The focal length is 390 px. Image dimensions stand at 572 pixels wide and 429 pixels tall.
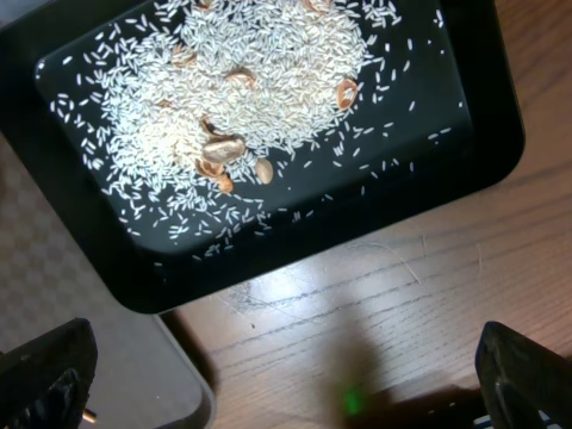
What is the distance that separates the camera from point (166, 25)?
0.231 m

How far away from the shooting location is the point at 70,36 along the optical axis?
23.2cm

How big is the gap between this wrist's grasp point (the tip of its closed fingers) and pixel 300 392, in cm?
27.3

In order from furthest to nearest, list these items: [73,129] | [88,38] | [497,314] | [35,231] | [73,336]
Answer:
[497,314] → [35,231] → [73,129] → [88,38] → [73,336]

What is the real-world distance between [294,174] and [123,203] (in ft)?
0.406

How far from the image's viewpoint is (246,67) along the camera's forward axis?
0.781 ft

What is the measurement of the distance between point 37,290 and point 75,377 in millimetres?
258

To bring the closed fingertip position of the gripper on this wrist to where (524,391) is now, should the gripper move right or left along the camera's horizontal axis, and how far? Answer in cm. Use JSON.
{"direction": "right", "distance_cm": 4.9}

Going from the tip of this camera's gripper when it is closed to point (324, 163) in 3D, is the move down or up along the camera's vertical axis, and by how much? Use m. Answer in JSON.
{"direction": "up", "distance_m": 0.069}

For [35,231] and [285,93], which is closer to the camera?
[285,93]

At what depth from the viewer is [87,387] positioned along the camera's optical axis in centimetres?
9.3

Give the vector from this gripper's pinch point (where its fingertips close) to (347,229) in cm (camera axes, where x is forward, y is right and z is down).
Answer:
(16.2, 4.2, -2.5)

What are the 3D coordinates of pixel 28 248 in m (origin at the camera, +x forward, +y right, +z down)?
(0.286, -0.194, 0.025)

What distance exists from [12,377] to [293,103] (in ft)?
0.692

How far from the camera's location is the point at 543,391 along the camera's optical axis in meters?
0.072

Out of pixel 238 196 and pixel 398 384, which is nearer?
pixel 238 196

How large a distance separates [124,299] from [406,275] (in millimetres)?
204

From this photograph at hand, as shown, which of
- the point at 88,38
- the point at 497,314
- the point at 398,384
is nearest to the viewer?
the point at 88,38

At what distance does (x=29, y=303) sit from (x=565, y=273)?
1.369ft

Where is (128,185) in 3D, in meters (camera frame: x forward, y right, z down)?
(0.268, -0.110, -0.020)

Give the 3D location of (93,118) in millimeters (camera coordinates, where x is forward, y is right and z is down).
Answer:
(252, -127, -63)

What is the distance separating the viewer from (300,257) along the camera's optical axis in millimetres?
253

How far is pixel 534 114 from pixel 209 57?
0.695ft

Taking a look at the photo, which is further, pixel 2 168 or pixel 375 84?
pixel 2 168

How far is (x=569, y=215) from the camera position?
0.276m

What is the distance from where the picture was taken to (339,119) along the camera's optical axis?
0.250 metres

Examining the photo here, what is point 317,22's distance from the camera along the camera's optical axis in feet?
0.751
